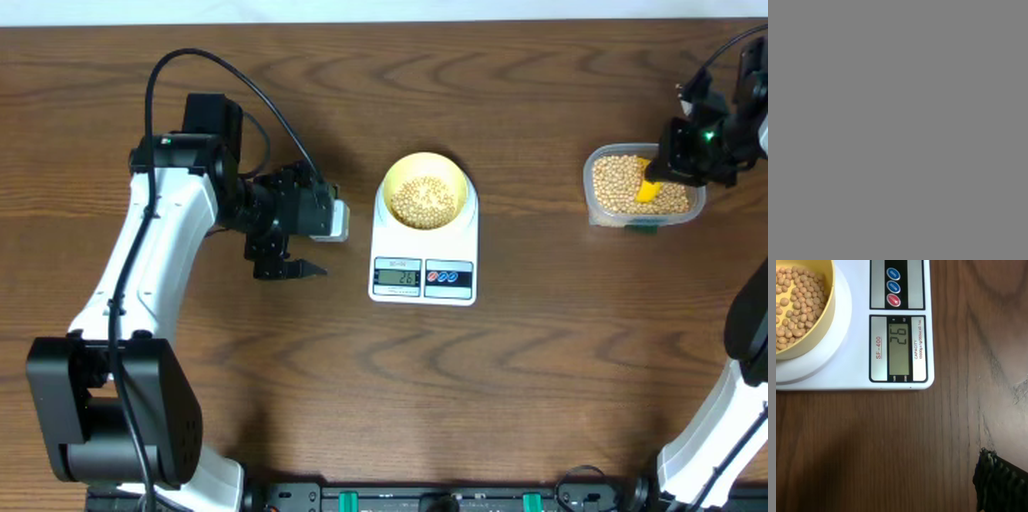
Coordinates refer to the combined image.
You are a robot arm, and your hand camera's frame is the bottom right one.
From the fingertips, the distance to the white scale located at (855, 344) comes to 6 in.
